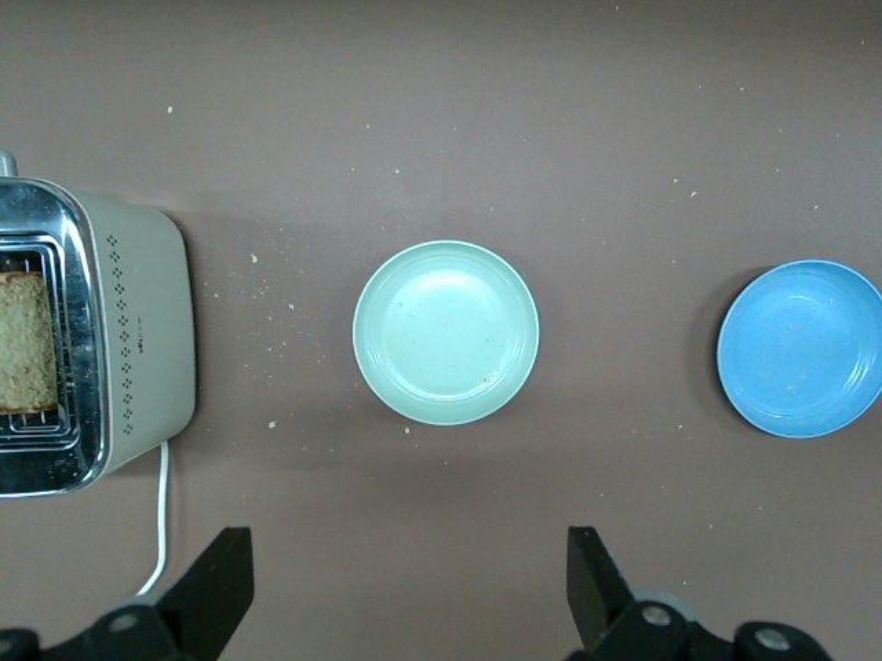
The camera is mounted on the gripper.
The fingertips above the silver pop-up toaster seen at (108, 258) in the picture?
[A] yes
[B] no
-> B
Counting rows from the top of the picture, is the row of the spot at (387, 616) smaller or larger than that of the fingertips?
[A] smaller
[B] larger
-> B
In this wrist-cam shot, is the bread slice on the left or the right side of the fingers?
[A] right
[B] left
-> B
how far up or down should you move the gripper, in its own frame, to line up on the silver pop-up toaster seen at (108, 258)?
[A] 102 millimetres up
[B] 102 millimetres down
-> A
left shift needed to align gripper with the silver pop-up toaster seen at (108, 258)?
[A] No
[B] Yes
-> B
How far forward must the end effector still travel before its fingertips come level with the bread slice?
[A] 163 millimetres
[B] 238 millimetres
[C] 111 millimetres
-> B
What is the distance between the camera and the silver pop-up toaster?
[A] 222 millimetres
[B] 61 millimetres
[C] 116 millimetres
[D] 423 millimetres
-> D
